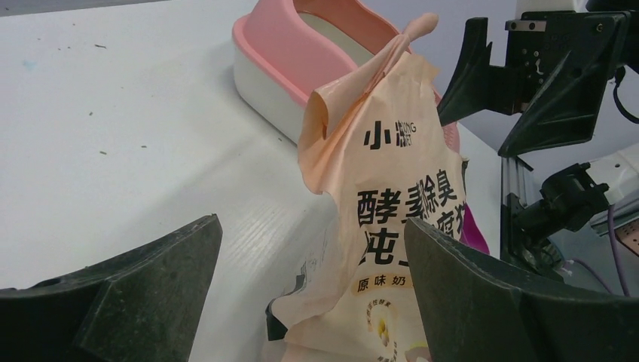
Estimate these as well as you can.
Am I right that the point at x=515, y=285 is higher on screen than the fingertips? No.
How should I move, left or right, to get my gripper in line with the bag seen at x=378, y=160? Right.
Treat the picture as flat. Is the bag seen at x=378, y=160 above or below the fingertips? Above.
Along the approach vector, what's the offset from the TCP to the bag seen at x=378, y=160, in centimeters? 2.9 cm.
